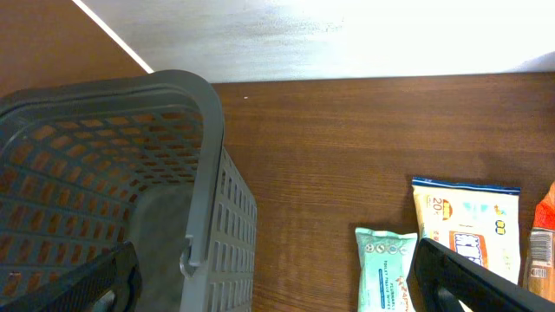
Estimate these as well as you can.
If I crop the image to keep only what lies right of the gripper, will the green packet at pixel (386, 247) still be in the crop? yes
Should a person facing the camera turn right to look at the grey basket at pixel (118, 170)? yes
